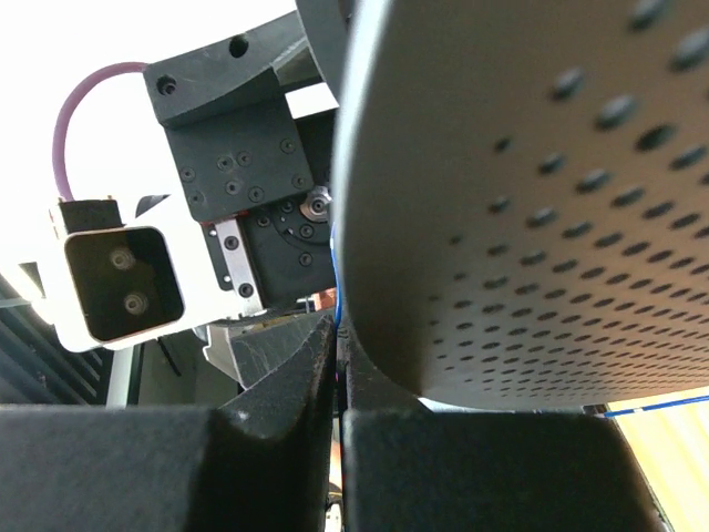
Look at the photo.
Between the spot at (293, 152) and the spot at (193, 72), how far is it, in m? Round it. Roughly 0.05m
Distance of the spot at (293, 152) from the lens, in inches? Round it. Roughly 7in
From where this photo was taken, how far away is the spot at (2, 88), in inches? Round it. Roughly 25in
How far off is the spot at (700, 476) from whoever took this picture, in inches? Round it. Roughly 10in
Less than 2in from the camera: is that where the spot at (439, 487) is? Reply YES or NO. YES
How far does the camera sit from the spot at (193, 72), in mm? Roughly 171mm
